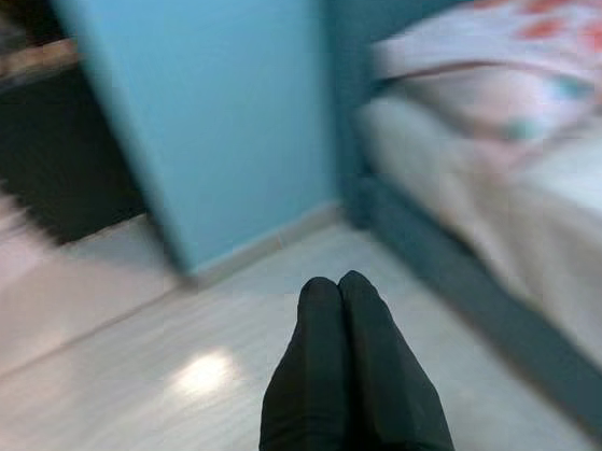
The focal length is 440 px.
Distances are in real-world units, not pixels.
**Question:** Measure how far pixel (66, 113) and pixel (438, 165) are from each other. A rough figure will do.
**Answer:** Roughly 29 inches

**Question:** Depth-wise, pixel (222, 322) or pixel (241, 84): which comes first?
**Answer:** Pixel (241, 84)

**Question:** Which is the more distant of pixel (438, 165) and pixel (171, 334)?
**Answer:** Pixel (171, 334)

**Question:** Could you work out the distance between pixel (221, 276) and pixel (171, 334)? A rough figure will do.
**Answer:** Roughly 7 inches

